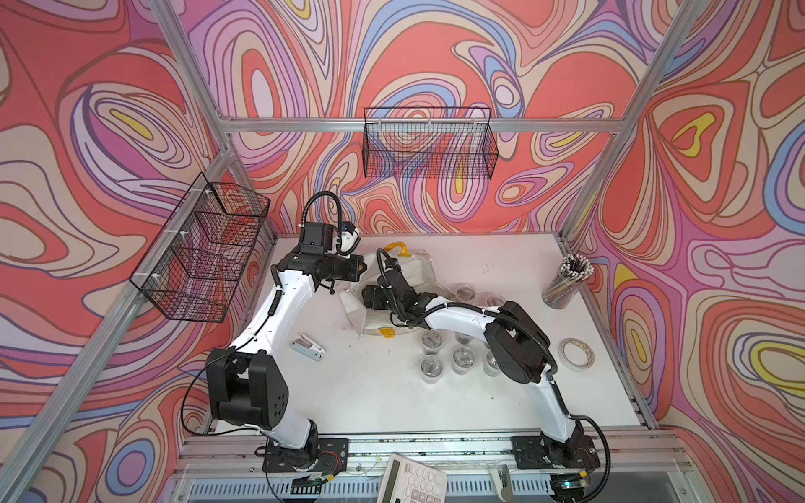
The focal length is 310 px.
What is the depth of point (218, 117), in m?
0.865
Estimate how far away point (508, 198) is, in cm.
114.0
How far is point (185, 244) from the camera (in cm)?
73.6
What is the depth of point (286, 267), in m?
0.581
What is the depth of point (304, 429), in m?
0.640
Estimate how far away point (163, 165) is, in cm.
71.3
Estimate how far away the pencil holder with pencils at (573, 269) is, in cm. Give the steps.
Edge pixels: (562, 258), (584, 280)
Real size ≈ 8.6 cm
Size in the image = √((584 - 562)² + (280 - 258)²) = 31 px
Distance = focal length · real size / size in the image = 310 · 8.6 / 31 = 86.0 cm
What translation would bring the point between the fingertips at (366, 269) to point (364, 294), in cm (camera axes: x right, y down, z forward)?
-0.8, 6.9, 1.1
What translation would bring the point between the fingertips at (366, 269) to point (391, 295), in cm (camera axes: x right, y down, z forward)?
7.4, 6.1, -11.3
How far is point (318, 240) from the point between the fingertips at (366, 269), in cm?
22.3
